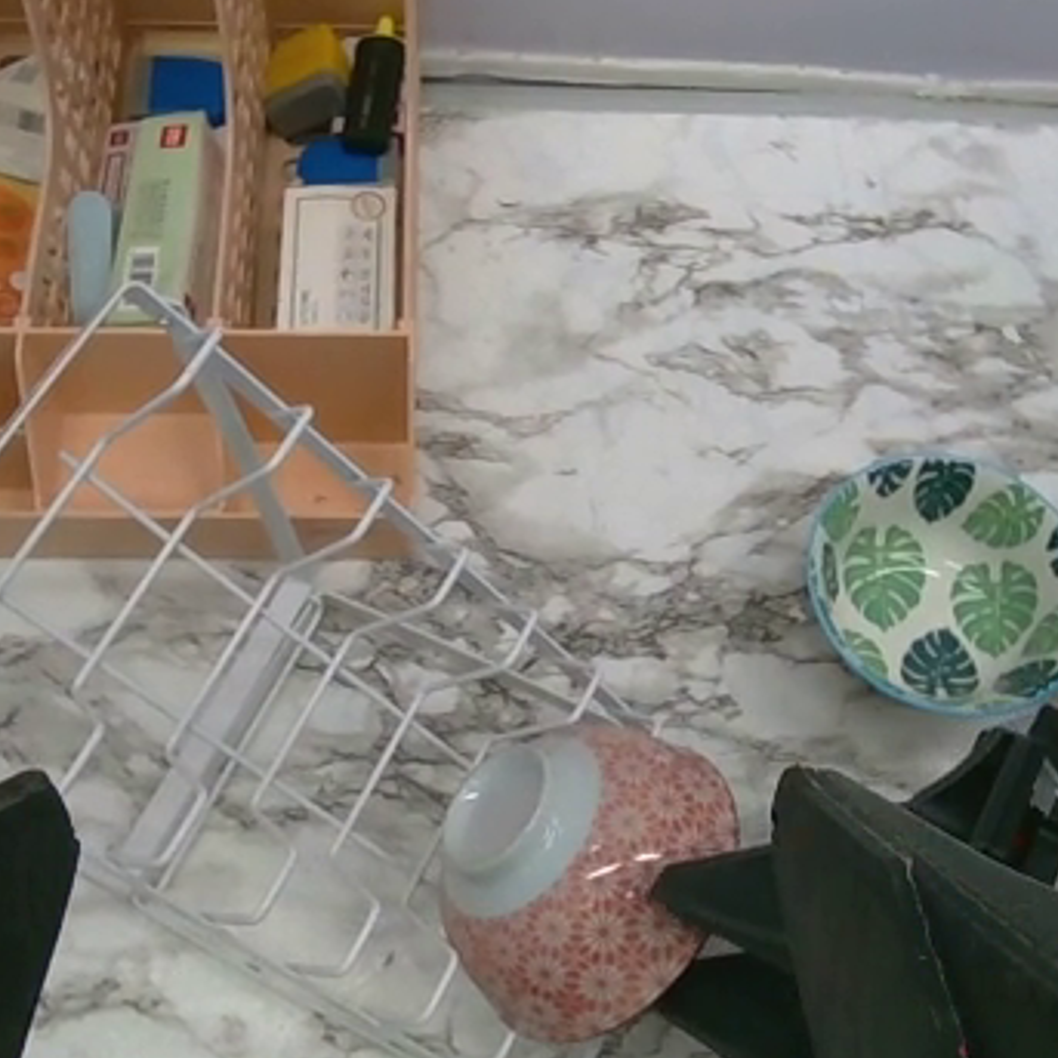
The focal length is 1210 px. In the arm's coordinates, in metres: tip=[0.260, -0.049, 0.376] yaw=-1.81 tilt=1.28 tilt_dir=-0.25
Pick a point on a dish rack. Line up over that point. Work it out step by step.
Dish rack: pixel (260, 738)
Where the gripper would land: (430, 1052)
Error right in the image: about -0.074 m
Error up in the image: about 0.131 m
Image right, in the arm's axes = (cos(yaw), sin(yaw)) = (cos(-1.81), sin(-1.81)) = (-0.237, -0.972)
Image up, in the arm's axes = (-sin(yaw), cos(yaw)) = (0.972, -0.237)
Move = error right * image right + error up * image up = -0.074 * (-0.237, -0.972) + 0.131 * (0.972, -0.237) = (0.145, 0.041) m
Target = tip + move = (0.260, -0.049) + (0.145, 0.041) = (0.405, -0.008) m
Distance to move = sqrt(0.145^2 + 0.041^2) = 0.151 m
Lined up before the move (within 0.02 m)? 0.151 >= 0.02, so no
